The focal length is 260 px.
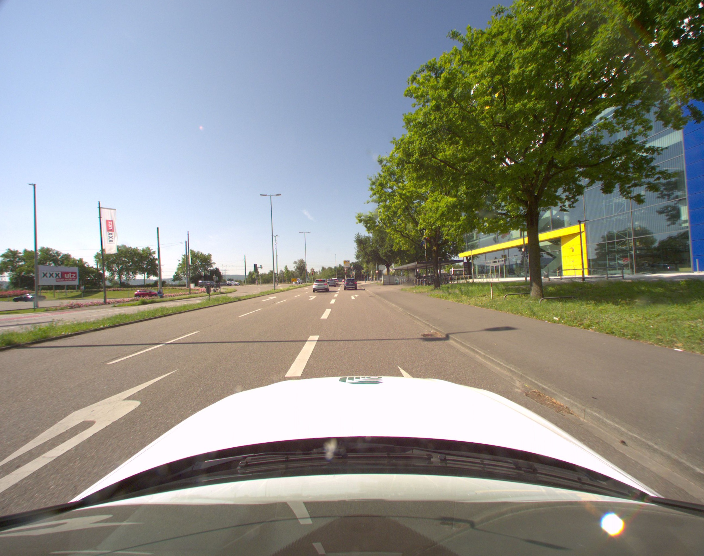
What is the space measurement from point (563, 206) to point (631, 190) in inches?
216

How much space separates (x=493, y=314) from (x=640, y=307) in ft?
13.1

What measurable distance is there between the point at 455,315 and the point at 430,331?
2062 millimetres

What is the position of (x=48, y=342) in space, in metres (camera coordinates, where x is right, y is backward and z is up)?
(-8.20, -7.01, -1.73)

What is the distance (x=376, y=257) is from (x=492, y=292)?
29336 millimetres

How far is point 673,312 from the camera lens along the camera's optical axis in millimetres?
6490

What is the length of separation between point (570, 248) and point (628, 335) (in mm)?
29130

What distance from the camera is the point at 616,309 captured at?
765 centimetres

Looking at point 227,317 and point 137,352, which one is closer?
point 137,352

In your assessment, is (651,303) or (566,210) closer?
(651,303)

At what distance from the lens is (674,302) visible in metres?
7.56

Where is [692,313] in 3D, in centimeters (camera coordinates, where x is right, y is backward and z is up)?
(786, -618, -85)

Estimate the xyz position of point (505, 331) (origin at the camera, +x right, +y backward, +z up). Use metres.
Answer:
(3.64, -6.48, -1.33)

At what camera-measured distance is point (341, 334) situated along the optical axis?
23.8 ft

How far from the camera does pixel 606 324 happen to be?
5.95 meters

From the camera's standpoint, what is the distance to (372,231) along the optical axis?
22.1 meters

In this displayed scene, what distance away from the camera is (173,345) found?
6.42m

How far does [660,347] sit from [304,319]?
912 centimetres

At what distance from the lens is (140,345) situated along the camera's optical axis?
6504 mm

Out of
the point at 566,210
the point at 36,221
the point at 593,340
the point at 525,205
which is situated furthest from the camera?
the point at 36,221

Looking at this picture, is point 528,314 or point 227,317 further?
point 227,317

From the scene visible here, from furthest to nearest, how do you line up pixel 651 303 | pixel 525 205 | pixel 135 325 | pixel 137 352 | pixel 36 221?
1. pixel 36 221
2. pixel 525 205
3. pixel 135 325
4. pixel 651 303
5. pixel 137 352

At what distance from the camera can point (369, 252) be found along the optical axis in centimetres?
4310
